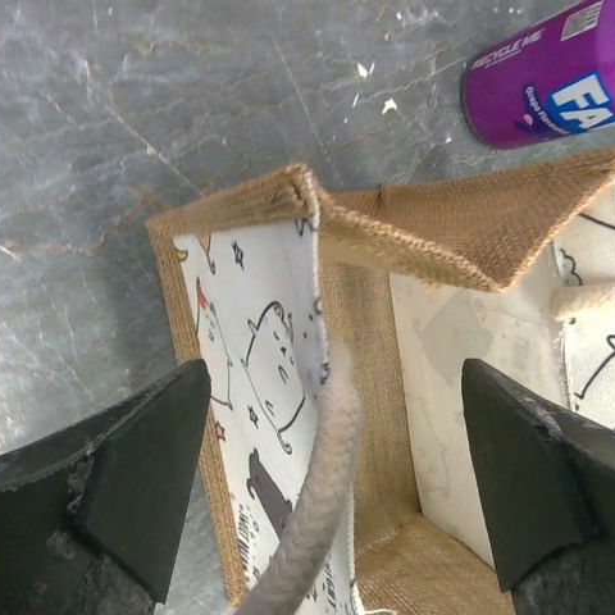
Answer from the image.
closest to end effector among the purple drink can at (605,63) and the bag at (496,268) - The bag
